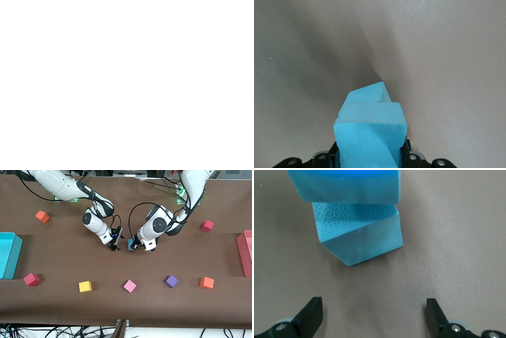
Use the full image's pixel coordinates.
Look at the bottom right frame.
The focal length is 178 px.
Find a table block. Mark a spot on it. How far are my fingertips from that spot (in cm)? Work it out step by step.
Where the fingertips would meet: pixel (376, 302), depth ≈ 16.4 cm
Table block: pixel (361, 234), depth ≈ 13.5 cm
Forward = object depth − fingertip depth = 13.5 − 16.4 = -2.9 cm
Right of the fingertips ≈ -0.9 cm
Down from the fingertips ≈ -6.2 cm
Total distance = √(forward² + right² + down²) = √((-2.9)² + (-0.9)² + (-6.2)²) = 6.9 cm
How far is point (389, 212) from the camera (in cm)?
12.9
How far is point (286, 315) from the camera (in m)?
0.168
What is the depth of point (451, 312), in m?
0.154
